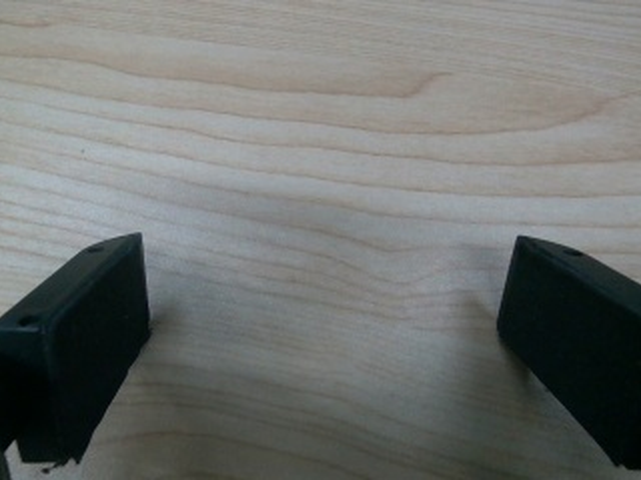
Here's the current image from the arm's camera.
- From where this photo was taken, how far away is pixel <113, 263>? Report lengths in meters. Leave out the unit.
= 0.072
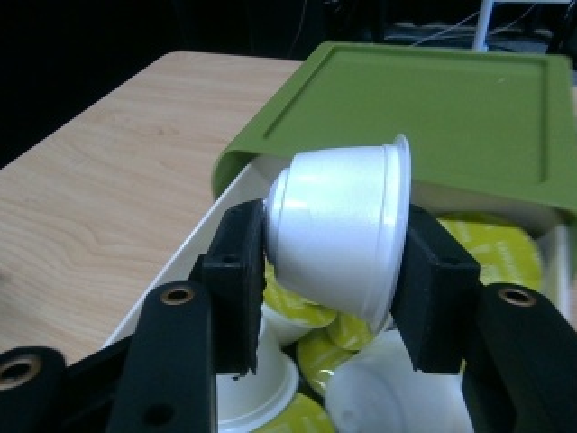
- From where this photo was taken, how far away is pixel <469, 199>? Report lengths in meters. Leave out the unit.
= 0.157
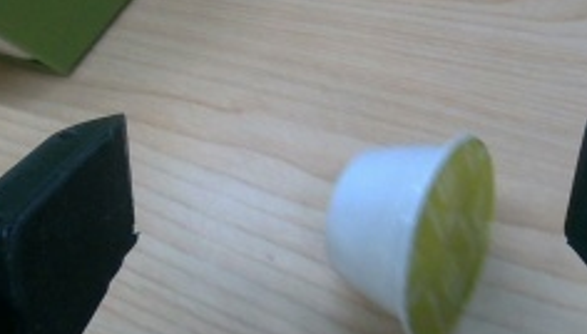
- From where this photo was taken, how far away is pixel <215, 23>? Report lengths in meters. Leave out the unit.
= 0.234
